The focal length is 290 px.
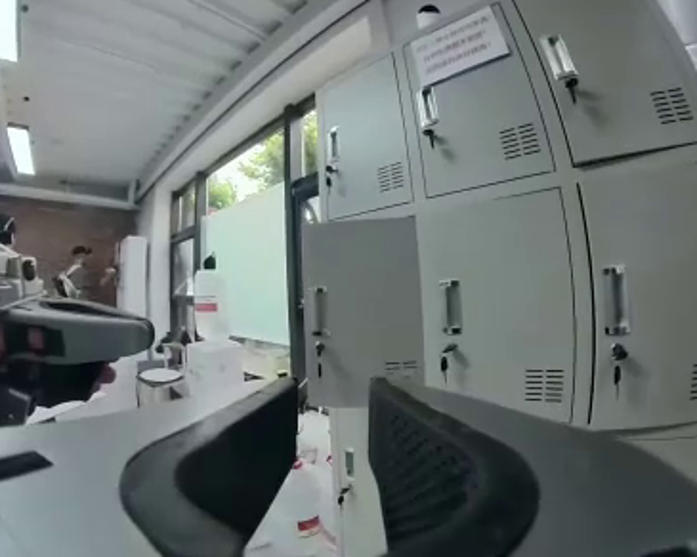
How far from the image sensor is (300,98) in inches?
74.33

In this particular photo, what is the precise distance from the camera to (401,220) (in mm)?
636

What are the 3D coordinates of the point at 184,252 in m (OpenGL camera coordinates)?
(-2.186, 0.303, -3.486)

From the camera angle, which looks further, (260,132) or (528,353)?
(260,132)

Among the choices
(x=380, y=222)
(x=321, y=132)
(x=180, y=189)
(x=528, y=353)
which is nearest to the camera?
(x=528, y=353)

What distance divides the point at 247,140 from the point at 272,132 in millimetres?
389

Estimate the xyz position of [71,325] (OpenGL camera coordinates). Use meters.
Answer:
(-0.186, -0.038, -0.148)

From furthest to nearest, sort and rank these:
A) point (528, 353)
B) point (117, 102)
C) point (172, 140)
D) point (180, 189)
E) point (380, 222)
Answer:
point (180, 189)
point (172, 140)
point (117, 102)
point (380, 222)
point (528, 353)

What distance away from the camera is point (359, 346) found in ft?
2.09

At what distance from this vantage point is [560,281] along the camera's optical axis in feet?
1.46

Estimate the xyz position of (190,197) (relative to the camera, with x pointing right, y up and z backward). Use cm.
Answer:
(-212.5, 105.2, -342.1)

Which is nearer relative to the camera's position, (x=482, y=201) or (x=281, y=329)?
(x=482, y=201)

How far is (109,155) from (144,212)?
1.09 m

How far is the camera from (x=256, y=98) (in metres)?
1.83

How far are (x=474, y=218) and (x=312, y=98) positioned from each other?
6.184 ft

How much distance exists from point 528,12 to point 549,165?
0.35 meters

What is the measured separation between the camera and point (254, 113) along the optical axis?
2.03 m

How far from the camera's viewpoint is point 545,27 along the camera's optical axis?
1.286ft

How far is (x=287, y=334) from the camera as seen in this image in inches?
83.96

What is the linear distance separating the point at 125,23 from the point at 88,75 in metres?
0.74

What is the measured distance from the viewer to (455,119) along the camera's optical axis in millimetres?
543

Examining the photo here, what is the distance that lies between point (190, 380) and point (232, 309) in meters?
0.95

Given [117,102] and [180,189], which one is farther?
[180,189]
